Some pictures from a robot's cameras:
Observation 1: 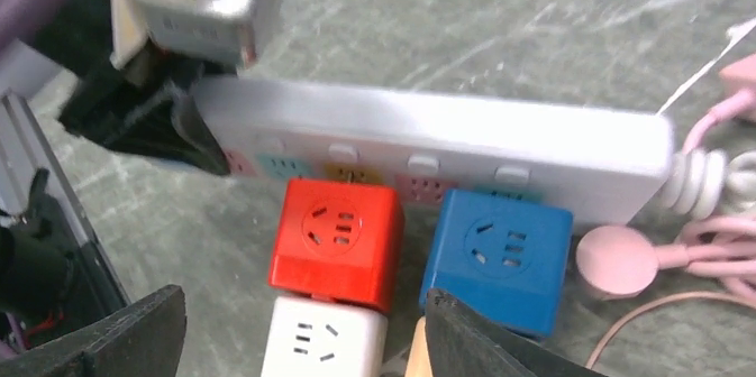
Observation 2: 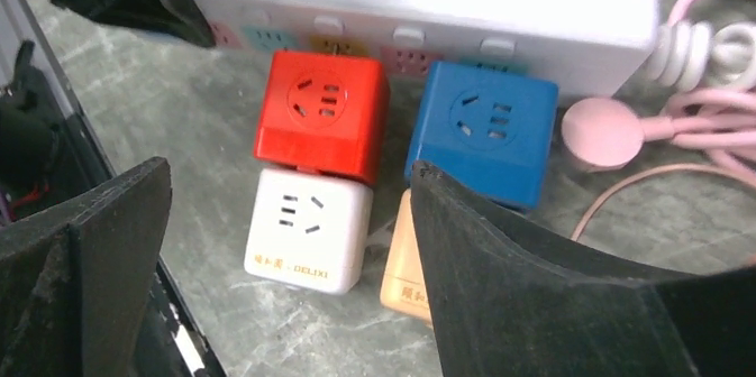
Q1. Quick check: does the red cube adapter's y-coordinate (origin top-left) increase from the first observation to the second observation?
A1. no

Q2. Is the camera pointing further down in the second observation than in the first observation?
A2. yes

